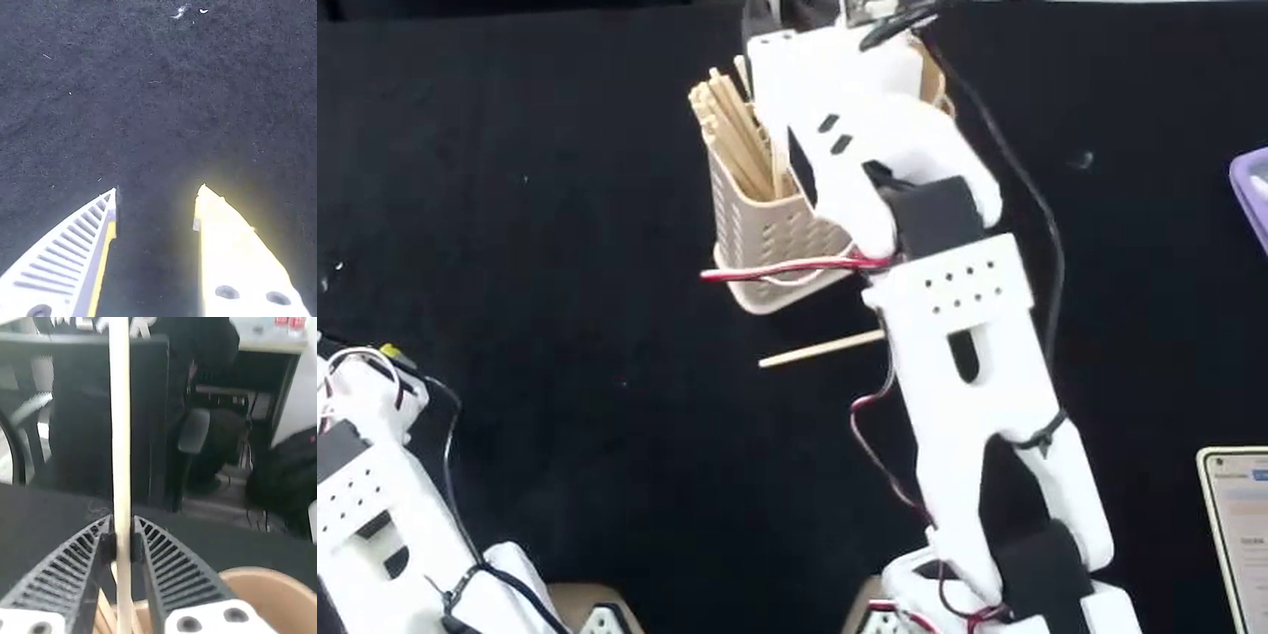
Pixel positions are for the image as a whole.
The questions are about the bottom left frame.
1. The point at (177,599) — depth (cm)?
8.7 centimetres from the camera.
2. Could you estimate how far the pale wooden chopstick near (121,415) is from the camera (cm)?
It's about 12.2 centimetres away.
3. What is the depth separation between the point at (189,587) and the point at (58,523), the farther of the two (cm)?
About 34.8 centimetres.
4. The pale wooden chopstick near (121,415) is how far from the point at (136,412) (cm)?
Straight line: 49.4 centimetres.
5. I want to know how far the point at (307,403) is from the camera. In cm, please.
Estimated at 143.4 centimetres.
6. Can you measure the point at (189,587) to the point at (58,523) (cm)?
Estimated: 38.3 centimetres.
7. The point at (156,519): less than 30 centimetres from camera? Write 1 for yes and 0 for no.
0
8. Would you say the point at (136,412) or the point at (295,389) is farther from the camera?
The point at (295,389) is further.
